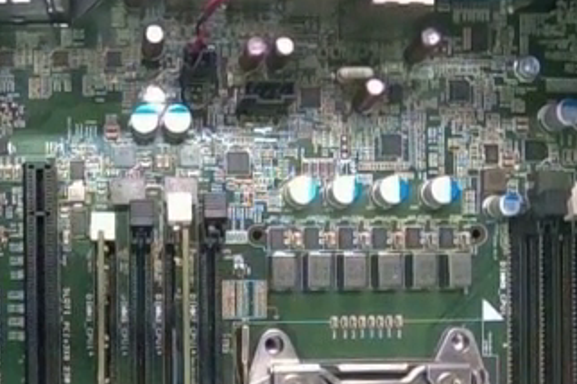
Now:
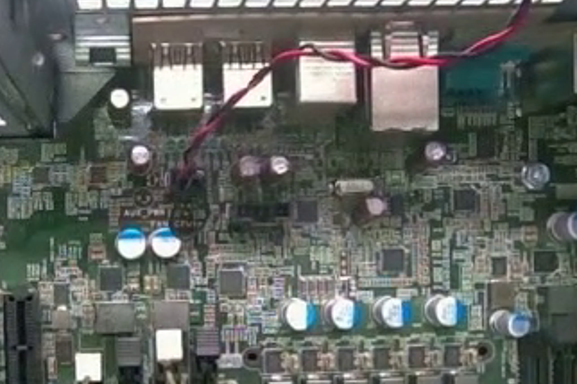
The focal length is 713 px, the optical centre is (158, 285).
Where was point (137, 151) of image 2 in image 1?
[151, 30]
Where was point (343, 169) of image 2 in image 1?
[344, 59]
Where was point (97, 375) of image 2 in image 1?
[111, 235]
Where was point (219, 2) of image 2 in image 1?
out of view
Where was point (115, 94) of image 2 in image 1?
out of view
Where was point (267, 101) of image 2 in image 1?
out of view
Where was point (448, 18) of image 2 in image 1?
out of view
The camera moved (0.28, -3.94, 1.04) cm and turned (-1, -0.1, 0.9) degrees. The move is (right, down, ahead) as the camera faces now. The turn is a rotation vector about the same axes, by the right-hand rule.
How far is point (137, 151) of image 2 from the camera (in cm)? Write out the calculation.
In image 1: (151, 30)
Lens distortion: small
With the camera's turn undone = (151, 30) rotated by (1, 0.1, -0.9) degrees = (148, 16)
Parallax in y = 16 - 151 = -135 px
Pixels from centre = 16 - 285 = -269 px
Depth = (focal length * move down - pixels from centre * move ahead) / parallax = (713 * (-3.94) - (-269) * 1.04) / (-135) = (-2809.22 - (-279.76)) / (-135) = -2529.46 / (-135) = 18.7 cm
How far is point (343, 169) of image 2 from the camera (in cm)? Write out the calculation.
In image 1: (344, 59)
Lens distortion: small
With the camera's turn undone = (344, 59) rotated by (1, 0.1, -0.9) degrees = (343, 42)
Parallax in y = 42 - 169 = -127 px
Pixels from centre = 42 - 285 = -243 px
Depth = (focal length * move down - pixels from centre * move ahead) / parallax = (713 * (-3.94) - (-243) * 1.04) / (-127) = (-2809.22 - (-252.72)) / (-127) = -2556.5 / (-127) = 20.1 cm
